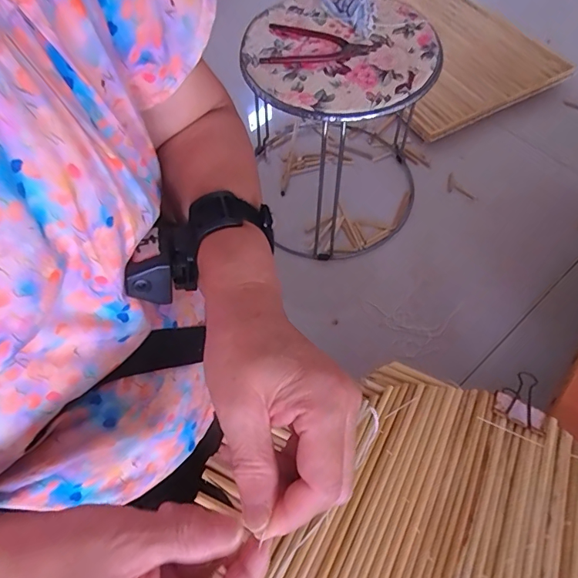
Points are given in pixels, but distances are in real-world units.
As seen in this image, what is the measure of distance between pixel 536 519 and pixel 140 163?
1.397 ft

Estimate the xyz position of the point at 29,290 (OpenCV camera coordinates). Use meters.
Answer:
(-0.131, 0.001, 0.219)

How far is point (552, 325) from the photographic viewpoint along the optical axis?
30.15 inches

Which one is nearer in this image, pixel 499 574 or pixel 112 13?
pixel 112 13

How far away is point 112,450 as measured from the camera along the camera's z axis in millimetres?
315

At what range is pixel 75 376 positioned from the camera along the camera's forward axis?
27.3 centimetres

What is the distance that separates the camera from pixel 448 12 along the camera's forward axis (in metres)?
1.256

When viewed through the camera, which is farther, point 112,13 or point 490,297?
point 490,297

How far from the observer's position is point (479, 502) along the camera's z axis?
1.240 ft

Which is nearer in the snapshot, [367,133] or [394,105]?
[394,105]

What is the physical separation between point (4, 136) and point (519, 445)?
0.460m

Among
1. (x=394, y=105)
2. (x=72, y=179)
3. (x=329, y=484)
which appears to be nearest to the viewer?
(x=329, y=484)

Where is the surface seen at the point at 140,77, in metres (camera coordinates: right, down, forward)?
(-0.097, -0.139, 0.284)

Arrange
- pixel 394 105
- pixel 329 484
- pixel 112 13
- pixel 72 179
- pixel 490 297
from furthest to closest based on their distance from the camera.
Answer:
pixel 490 297
pixel 394 105
pixel 112 13
pixel 72 179
pixel 329 484

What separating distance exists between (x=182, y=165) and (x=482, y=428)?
361 millimetres

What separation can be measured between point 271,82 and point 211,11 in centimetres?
31.9

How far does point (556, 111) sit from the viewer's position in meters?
1.052

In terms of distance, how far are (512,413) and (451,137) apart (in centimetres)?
76.4

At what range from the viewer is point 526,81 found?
3.417 feet

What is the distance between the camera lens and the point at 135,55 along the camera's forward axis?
0.268 metres

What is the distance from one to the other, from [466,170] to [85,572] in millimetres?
963

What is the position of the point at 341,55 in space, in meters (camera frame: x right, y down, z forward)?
(0.076, -0.336, 0.622)

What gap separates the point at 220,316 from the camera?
233 mm
